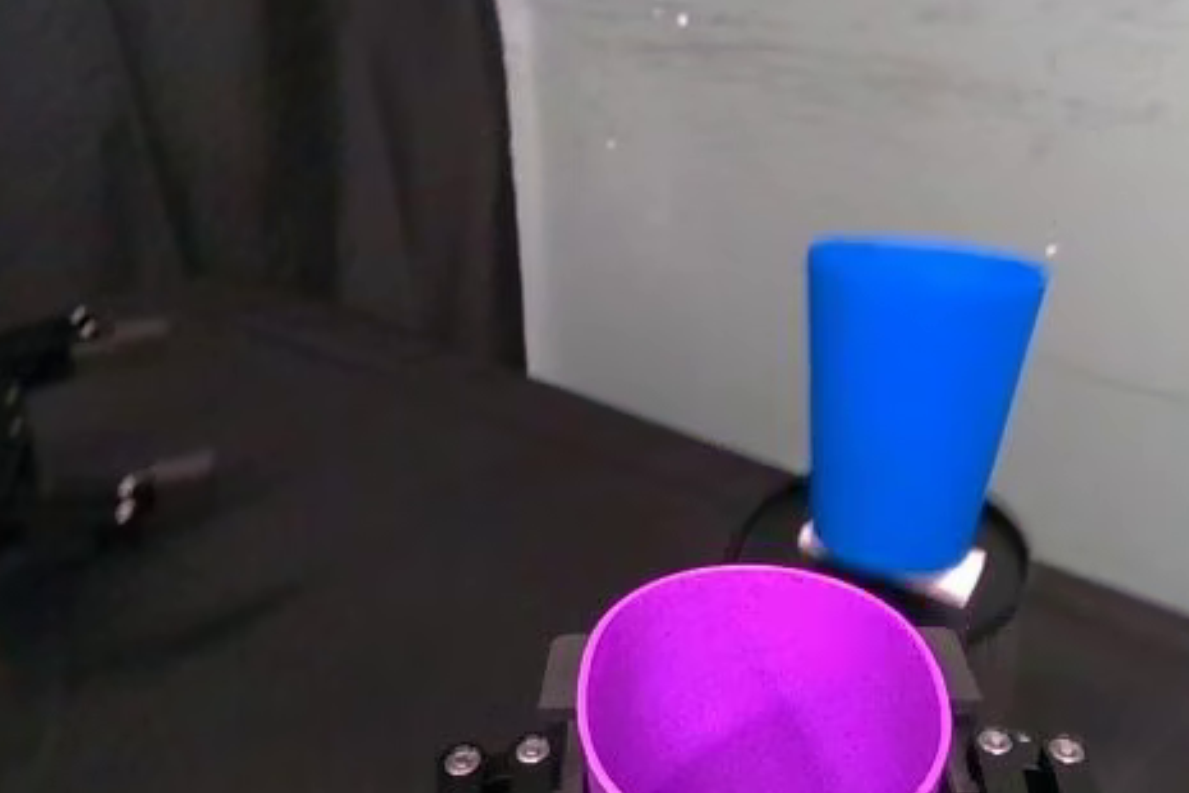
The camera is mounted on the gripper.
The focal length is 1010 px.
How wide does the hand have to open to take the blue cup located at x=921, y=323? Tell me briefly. roughly 2.0 inches
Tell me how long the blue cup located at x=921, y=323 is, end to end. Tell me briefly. Maybe 3.6 inches.
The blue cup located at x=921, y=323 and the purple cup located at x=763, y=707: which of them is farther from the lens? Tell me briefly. The blue cup, by depth.
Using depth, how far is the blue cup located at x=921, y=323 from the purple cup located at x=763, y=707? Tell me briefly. About 4.3 inches.
